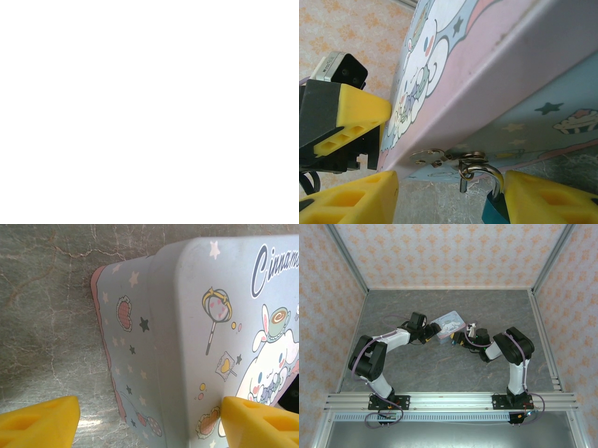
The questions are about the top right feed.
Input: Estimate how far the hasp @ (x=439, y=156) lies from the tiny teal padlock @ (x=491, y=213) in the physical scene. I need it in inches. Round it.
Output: 2 in
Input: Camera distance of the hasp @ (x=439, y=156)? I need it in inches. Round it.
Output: 3 in
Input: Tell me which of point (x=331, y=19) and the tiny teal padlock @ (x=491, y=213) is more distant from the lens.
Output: Point (x=331, y=19)
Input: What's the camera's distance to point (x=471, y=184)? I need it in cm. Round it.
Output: 15 cm
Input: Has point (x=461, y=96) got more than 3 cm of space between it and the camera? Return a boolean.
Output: True
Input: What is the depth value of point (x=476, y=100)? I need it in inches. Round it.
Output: 2 in
